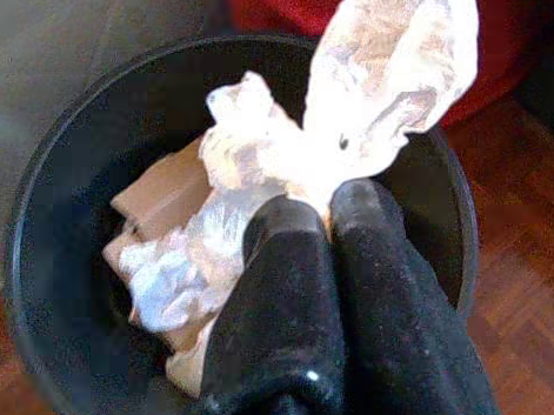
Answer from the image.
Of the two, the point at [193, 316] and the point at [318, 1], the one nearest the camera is the point at [318, 1].
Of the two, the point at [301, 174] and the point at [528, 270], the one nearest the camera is the point at [301, 174].
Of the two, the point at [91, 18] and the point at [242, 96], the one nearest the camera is the point at [242, 96].
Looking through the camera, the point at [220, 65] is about 35 centimetres away.
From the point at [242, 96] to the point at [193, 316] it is 30 centimetres.
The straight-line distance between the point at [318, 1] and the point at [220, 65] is 8 centimetres.
